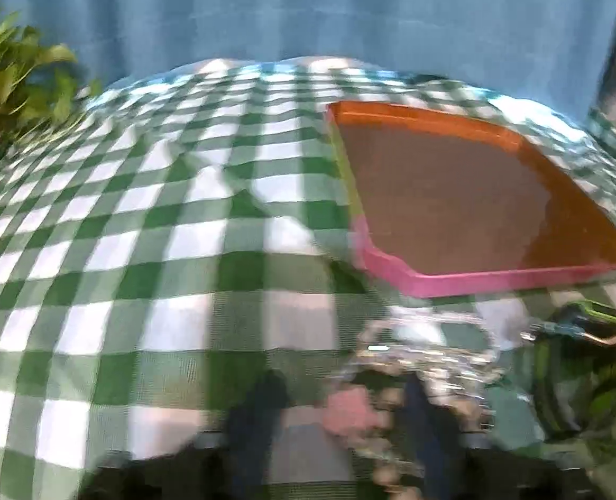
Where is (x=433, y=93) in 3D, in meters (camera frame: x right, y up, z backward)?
(0.187, 0.253, -0.443)

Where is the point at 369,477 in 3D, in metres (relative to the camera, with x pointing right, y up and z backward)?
(0.021, -0.081, -0.095)

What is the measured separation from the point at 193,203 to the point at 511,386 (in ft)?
0.708

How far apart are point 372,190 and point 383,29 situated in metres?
0.366

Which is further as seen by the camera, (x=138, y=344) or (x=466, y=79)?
(x=466, y=79)

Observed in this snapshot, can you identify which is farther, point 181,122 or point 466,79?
point 466,79

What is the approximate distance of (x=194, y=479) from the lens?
0.060 m

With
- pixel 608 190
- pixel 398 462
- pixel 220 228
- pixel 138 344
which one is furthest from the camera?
pixel 608 190

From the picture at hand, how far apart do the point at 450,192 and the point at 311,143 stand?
12.1 centimetres

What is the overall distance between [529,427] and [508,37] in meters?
0.564

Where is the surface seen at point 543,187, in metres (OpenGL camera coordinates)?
(0.238, 0.074, -0.267)

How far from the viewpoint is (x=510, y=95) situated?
450 millimetres

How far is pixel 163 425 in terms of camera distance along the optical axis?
4.22 inches

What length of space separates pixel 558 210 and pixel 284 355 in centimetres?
27.7

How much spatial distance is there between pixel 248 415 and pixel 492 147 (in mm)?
372

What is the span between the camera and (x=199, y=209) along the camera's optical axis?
0.206 metres

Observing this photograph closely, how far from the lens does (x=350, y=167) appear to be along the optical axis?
252 millimetres

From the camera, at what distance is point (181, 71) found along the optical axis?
0.479m

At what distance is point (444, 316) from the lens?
5.84 inches

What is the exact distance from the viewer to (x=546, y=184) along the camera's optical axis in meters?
0.275

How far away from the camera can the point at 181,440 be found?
104 mm

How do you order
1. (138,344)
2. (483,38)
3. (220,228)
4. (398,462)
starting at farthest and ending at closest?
(483,38) → (220,228) → (138,344) → (398,462)

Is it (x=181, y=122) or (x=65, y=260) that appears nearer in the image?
(x=65, y=260)
